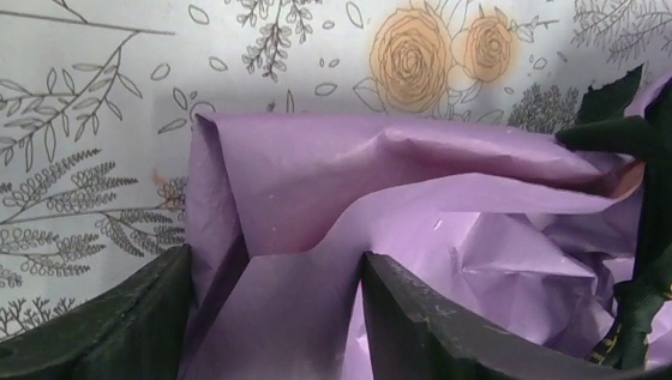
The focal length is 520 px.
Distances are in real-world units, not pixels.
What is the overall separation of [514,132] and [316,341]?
0.092m

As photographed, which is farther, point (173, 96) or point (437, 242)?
point (437, 242)

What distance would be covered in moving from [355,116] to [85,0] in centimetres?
8.2

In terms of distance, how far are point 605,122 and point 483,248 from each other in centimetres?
5.9

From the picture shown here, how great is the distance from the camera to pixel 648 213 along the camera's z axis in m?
0.182

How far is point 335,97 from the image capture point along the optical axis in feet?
0.600

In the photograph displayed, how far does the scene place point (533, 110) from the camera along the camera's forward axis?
24.1 centimetres

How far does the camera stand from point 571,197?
0.556 feet

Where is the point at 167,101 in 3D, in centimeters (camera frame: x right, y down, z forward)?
(-5.1, -2.7, 15.1)

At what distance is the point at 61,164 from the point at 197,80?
4.6 cm

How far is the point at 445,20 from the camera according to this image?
0.204 meters

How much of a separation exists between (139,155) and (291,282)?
0.059 meters

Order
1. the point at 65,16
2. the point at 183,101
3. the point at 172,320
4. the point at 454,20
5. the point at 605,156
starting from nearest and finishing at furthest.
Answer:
1. the point at 172,320
2. the point at 65,16
3. the point at 183,101
4. the point at 605,156
5. the point at 454,20

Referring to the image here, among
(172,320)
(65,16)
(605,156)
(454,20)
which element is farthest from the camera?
(454,20)

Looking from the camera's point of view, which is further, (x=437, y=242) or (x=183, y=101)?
(x=437, y=242)

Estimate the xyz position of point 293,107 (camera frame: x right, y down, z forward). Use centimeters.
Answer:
(-1.5, -2.8, 17.4)

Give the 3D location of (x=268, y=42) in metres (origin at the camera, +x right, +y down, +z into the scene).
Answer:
(-0.022, -0.047, 0.165)

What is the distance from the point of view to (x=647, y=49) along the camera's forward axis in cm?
28.2

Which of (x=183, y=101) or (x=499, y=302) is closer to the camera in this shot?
(x=183, y=101)

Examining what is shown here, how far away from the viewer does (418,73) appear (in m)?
0.201

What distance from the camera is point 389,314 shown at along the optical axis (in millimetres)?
114

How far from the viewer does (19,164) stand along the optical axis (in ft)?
0.432

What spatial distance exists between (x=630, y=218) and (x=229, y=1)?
0.510ft
